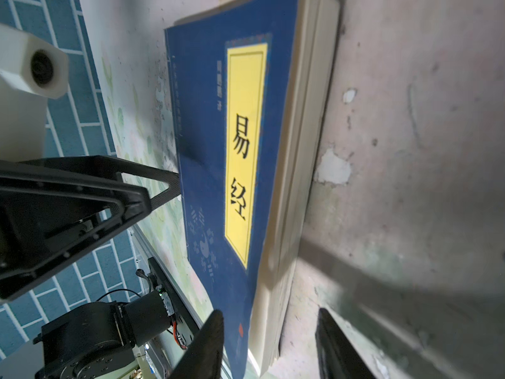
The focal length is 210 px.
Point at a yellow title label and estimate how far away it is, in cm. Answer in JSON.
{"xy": [247, 58], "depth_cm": 8.3}
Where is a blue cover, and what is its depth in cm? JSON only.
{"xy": [264, 20], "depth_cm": 7.2}
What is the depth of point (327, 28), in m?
0.067
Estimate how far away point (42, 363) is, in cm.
23.6
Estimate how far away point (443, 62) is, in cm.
5.4
